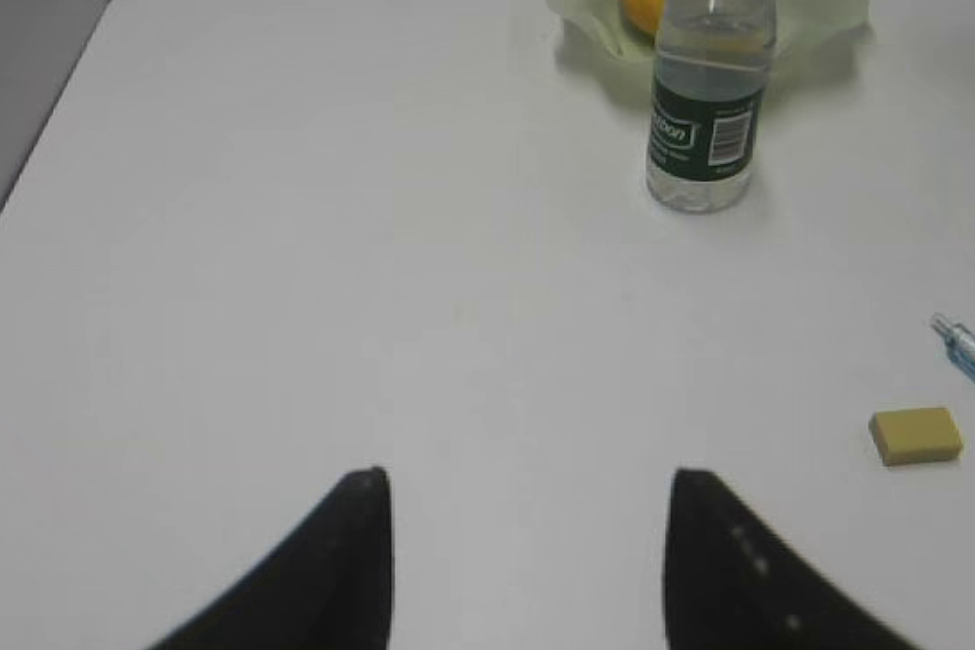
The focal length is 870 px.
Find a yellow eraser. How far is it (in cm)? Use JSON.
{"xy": [908, 435], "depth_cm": 38.2}
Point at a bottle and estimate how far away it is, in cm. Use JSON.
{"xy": [717, 18], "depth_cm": 41.7}
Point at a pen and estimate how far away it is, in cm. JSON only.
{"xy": [966, 351], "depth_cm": 41.4}
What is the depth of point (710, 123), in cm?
44.5
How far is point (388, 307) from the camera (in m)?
0.460
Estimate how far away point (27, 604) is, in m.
0.363
